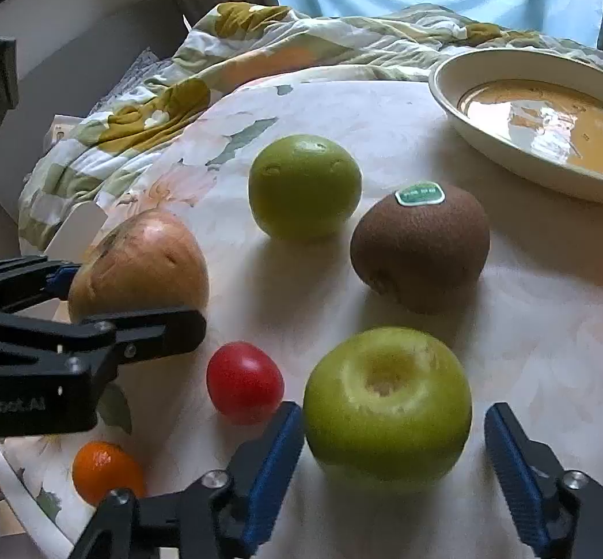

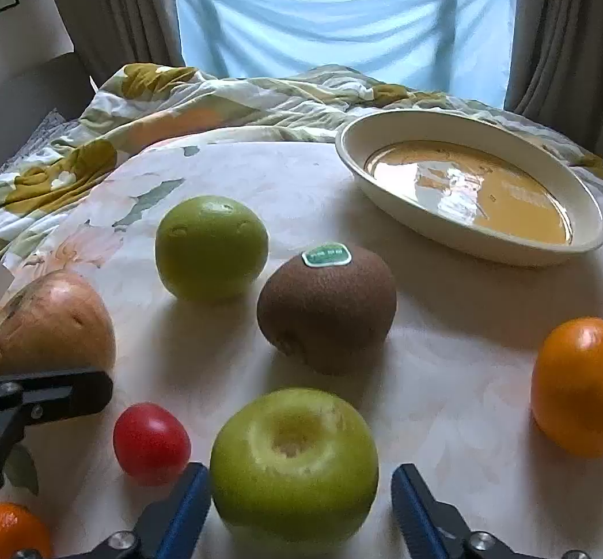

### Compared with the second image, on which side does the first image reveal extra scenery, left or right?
left

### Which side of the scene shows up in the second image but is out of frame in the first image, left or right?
right

